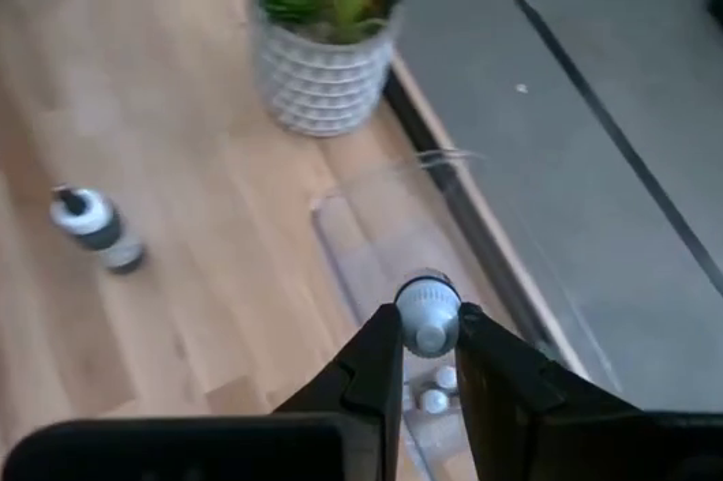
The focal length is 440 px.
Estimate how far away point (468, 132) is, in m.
1.58
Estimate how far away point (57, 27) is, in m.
0.43
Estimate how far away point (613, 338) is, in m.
1.40
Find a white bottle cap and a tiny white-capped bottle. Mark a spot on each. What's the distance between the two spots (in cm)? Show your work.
White bottle cap: at (434, 399), depth ≈ 36.8 cm
Tiny white-capped bottle: at (86, 217), depth ≈ 28.5 cm
Offset across the image ≈ 27.7 cm
Depth offset = 36.8 - 28.5 = 8.3 cm
Total distance = √(offset across the image² + depth offset²) = √(27.7² + 8.3²) = 28.9 cm
